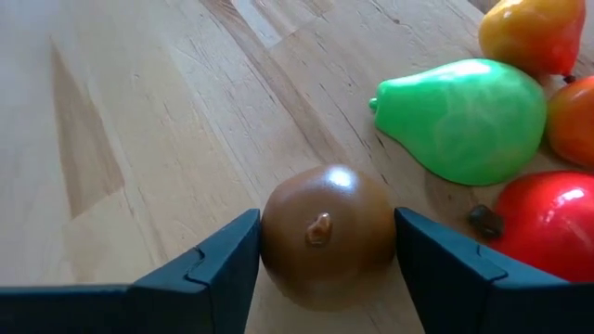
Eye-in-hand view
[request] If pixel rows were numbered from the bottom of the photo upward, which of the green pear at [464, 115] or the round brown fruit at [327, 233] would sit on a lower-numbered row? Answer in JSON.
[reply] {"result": "the round brown fruit"}
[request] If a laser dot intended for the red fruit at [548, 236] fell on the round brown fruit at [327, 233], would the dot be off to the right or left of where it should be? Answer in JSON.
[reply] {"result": "left"}
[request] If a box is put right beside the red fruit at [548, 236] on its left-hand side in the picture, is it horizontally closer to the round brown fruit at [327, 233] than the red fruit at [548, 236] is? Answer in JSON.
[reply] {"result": "yes"}
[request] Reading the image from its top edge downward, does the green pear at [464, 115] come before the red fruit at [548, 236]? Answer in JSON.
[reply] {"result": "yes"}
